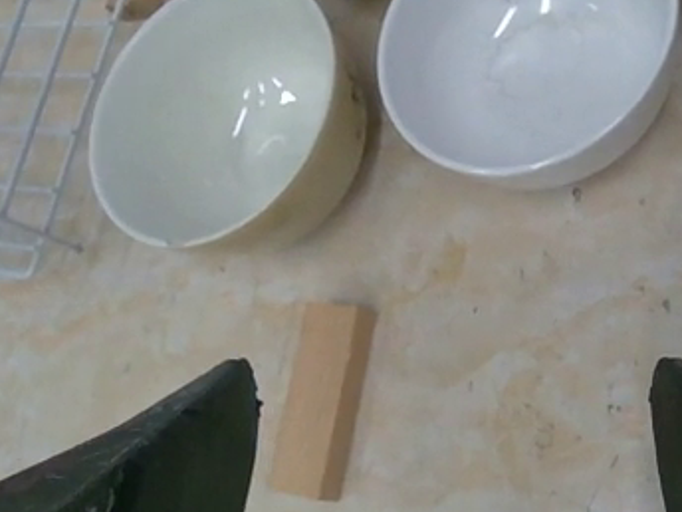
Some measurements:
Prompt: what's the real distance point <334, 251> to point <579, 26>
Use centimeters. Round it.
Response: 14

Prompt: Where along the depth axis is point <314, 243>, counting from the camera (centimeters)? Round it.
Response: 38

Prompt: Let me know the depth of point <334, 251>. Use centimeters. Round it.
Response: 37

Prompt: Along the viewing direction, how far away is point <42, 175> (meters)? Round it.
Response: 0.48

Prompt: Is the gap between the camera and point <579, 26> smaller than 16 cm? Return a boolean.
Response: False

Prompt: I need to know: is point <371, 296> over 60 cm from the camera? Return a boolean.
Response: False

